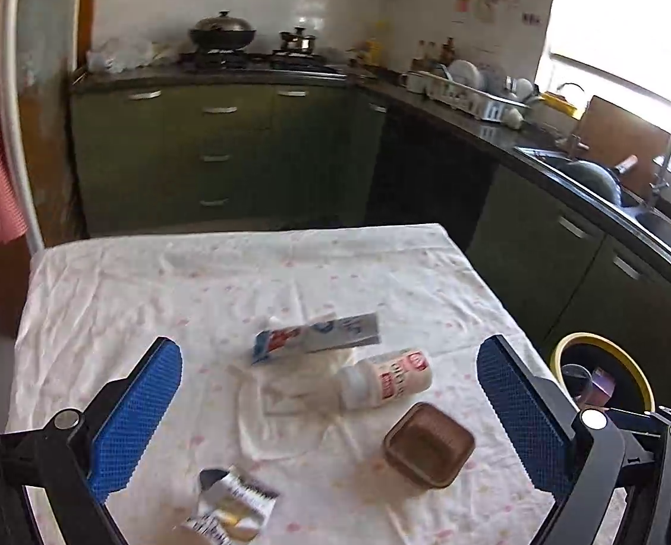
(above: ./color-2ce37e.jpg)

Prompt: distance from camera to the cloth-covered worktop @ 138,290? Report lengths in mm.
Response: 391 millimetres

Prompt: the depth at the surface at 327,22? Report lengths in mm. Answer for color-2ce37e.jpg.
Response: 1740 millimetres

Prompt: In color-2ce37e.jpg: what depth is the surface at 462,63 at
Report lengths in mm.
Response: 1392 millimetres

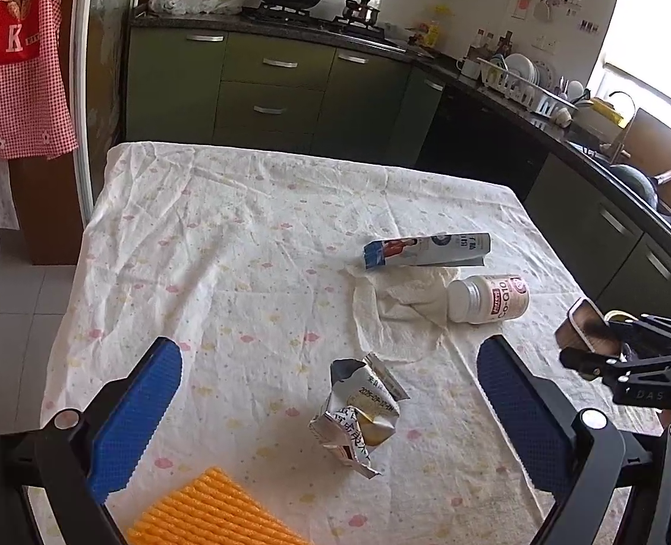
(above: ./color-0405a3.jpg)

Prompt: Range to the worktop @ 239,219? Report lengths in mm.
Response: 367 millimetres

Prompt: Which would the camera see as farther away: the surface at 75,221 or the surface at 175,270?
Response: the surface at 75,221

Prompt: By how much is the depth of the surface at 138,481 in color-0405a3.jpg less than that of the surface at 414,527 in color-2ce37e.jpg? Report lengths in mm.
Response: 75 millimetres

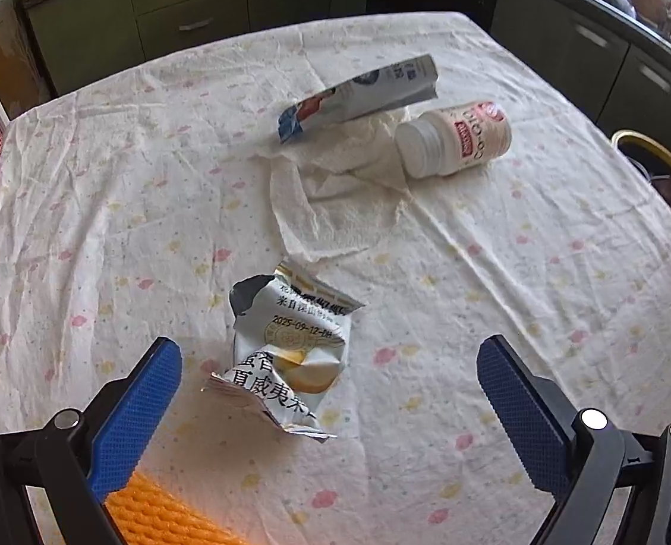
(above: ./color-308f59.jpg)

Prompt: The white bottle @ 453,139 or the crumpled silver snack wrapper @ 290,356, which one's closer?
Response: the crumpled silver snack wrapper

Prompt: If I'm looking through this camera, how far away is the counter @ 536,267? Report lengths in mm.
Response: 213 millimetres

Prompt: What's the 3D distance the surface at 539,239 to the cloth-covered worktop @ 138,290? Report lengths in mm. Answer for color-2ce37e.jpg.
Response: 952 millimetres

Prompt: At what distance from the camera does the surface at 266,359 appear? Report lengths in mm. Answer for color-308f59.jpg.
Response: 143 millimetres

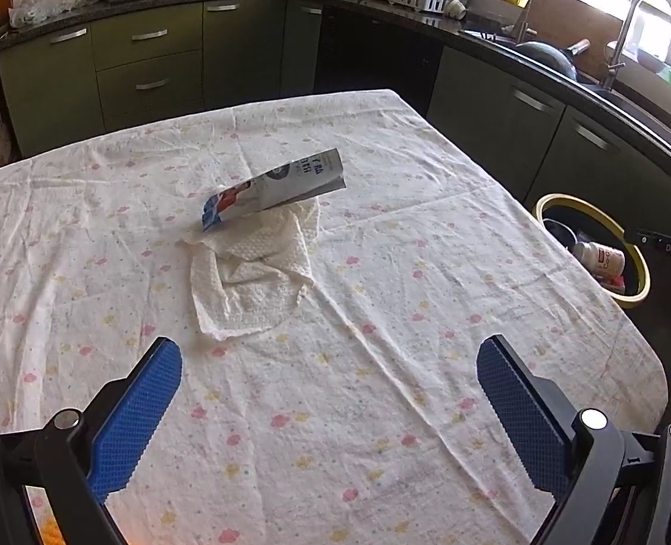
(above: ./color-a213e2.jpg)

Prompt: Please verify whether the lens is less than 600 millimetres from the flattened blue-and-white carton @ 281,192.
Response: yes

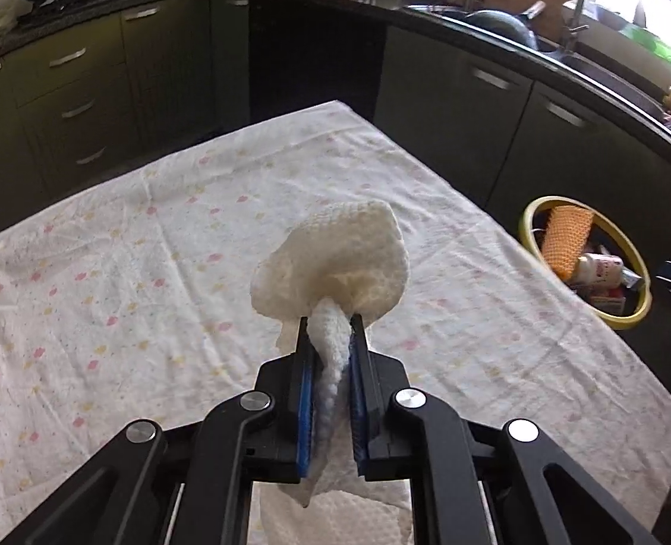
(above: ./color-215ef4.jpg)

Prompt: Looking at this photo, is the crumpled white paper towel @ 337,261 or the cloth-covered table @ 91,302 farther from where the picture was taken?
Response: the cloth-covered table

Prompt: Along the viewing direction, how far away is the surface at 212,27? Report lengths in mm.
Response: 1205 millimetres

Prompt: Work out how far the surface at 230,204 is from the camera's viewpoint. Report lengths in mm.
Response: 326 millimetres

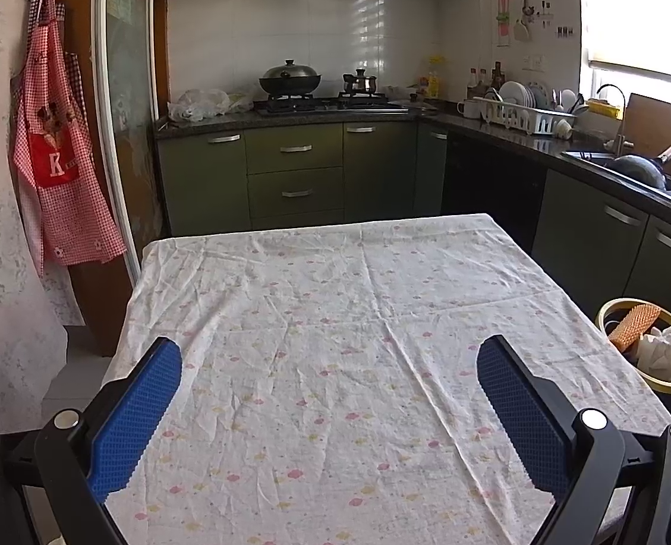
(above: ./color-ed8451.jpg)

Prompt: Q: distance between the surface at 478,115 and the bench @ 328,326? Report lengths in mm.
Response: 1587 millimetres

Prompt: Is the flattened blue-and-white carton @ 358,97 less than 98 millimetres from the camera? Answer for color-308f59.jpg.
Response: no

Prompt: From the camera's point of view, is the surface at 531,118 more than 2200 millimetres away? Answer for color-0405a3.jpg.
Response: no

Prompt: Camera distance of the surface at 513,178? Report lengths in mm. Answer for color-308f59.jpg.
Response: 256 millimetres

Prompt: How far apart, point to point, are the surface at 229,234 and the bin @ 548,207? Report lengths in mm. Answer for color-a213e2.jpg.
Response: 493 millimetres

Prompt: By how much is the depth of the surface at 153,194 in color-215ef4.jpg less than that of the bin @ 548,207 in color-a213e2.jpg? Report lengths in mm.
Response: 207 millimetres

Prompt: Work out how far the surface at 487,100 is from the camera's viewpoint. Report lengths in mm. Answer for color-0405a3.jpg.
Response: 1140 millimetres

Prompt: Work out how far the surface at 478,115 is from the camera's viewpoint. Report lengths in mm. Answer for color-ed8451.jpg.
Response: 1579 millimetres

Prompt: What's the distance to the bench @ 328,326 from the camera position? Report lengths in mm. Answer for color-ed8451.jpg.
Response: 425 millimetres

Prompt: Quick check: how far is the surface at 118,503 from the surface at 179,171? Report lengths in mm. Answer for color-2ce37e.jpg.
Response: 1459 millimetres

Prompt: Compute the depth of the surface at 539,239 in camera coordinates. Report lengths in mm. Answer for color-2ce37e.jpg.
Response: 899 millimetres

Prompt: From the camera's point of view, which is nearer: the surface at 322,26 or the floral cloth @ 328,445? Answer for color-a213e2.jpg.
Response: the floral cloth @ 328,445

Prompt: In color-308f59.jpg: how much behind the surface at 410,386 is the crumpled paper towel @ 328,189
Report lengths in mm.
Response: 61 millimetres

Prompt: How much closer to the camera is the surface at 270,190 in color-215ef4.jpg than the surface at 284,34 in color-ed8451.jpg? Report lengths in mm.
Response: 1409 millimetres

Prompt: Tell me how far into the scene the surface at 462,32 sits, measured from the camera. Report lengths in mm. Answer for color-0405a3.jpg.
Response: 1685 millimetres

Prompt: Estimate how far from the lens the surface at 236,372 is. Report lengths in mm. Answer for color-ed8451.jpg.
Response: 359 millimetres

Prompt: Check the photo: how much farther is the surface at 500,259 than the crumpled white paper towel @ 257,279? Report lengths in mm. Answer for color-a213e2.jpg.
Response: 57 millimetres

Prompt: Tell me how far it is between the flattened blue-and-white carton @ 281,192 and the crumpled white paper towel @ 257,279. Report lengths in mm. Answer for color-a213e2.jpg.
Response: 73 millimetres

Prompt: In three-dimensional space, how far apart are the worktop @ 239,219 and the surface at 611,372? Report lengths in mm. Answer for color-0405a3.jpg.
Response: 366 millimetres

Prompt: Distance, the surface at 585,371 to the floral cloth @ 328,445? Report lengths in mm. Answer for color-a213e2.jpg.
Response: 219 millimetres

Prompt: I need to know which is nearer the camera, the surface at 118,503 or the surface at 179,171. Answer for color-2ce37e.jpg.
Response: the surface at 118,503

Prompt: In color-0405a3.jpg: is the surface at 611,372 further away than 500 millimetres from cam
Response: no

